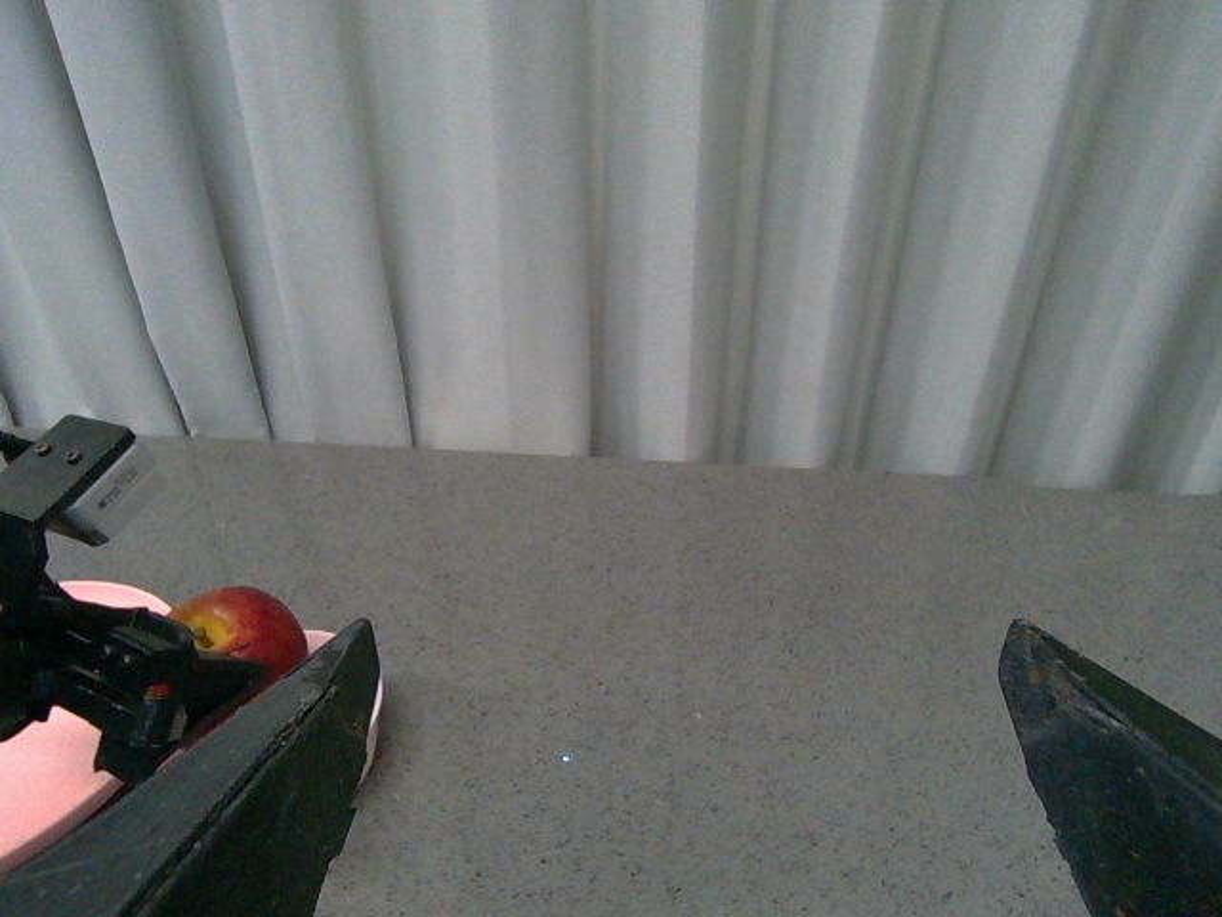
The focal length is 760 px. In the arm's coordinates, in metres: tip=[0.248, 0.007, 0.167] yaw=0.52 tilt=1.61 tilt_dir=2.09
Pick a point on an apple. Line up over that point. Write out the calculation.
Apple: at (243, 621)
Spot straight below the gripper: below the picture
Error right in the picture ≈ -0.191 m
Error up in the picture ≈ 0.212 m
Picture right, in the arm's axes = (cos(yaw), sin(yaw)) = (cos(0.52), sin(0.52)) = (0.868, 0.497)
Picture up, in the arm's axes = (-sin(yaw), cos(yaw)) = (-0.497, 0.868)
Move = error right × picture right + error up × picture up = -0.191 × (0.868, 0.497) + 0.212 × (-0.497, 0.868) = (-0.271, 0.089) m
Goal = tip + move = (0.248, 0.007) + (-0.271, 0.089) = (-0.023, 0.096) m
Distance to move = √((-0.271)² + 0.089²) = 0.285 m
Lined up already (within 0.02 m)? 0.285 ≥ 0.02, so no
